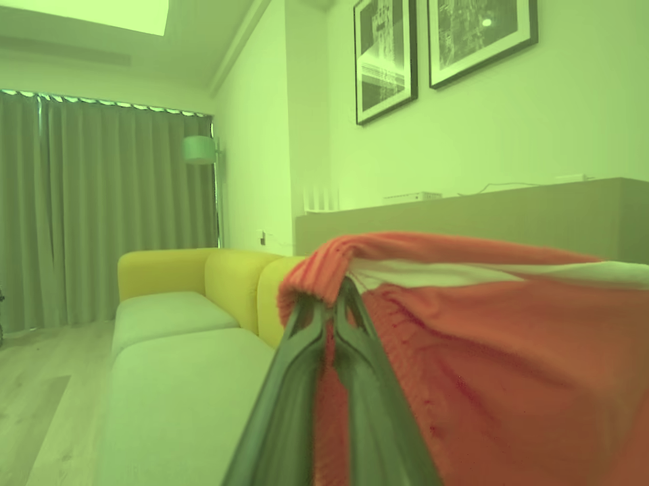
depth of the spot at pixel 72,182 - 3.03 m
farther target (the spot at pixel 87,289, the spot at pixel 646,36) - the spot at pixel 87,289
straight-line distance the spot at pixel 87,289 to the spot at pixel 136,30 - 2.31 m
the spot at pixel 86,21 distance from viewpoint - 2.54 m
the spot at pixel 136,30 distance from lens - 2.68 m
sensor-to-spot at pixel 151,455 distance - 0.62 m
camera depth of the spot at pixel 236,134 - 2.95 m
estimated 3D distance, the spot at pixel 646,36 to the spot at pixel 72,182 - 3.86 m
